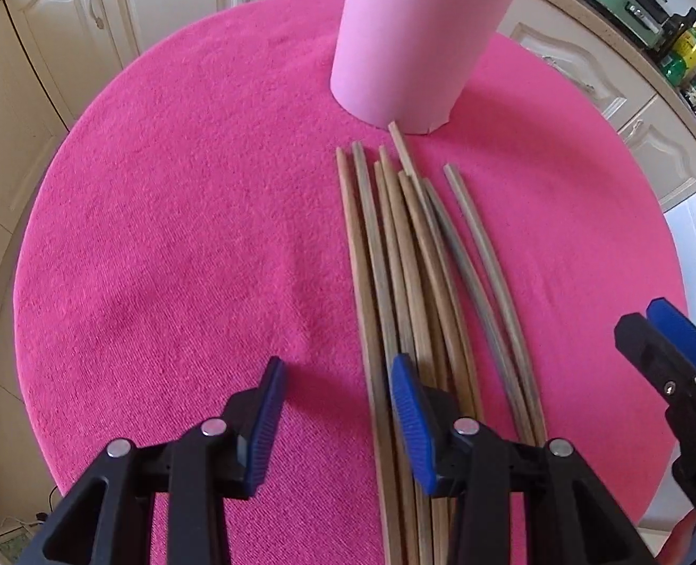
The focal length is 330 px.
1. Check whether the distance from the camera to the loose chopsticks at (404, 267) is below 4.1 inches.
Nope
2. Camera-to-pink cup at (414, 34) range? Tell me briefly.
Looks like 4.4 inches.
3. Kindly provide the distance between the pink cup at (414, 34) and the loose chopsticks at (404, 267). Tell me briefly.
Somewhere around 4.2 inches.
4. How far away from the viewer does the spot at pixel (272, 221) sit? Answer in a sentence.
It's roughly 5.5 inches from the lens.
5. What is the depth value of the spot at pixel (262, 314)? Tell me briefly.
Roughly 4.9 inches from the viewpoint.
